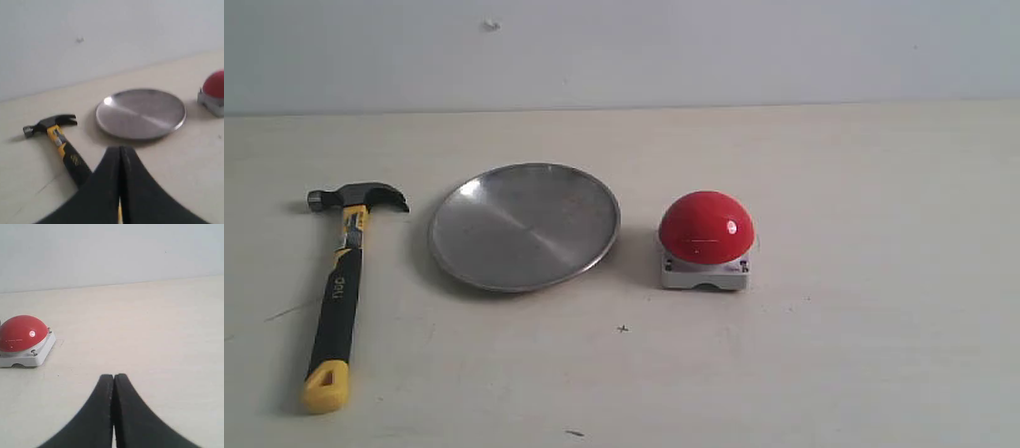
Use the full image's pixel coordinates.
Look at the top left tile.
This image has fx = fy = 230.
Relative to the jaws, the side-to-side position of the hammer at 60,142 is 112 millimetres to the left.
Measured along the approach axis, the fingertips are short of the hammer at 60,142 by 276 millimetres.
